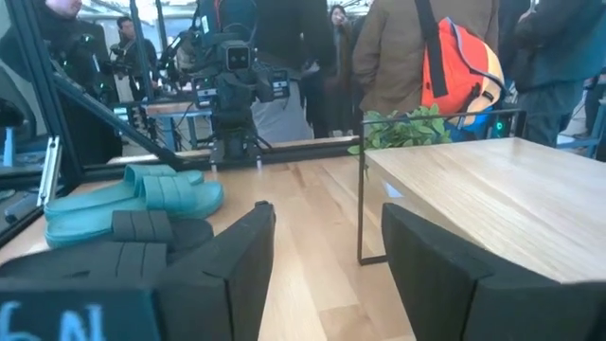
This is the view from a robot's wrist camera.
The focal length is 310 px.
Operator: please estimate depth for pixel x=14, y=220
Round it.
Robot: 0.53 m
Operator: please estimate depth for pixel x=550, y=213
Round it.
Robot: 0.20 m
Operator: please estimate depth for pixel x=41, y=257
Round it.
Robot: 0.37 m
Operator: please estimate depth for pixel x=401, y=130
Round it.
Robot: 0.50 m
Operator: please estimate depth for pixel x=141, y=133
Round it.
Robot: 0.71 m
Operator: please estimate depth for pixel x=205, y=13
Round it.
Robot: 0.61 m
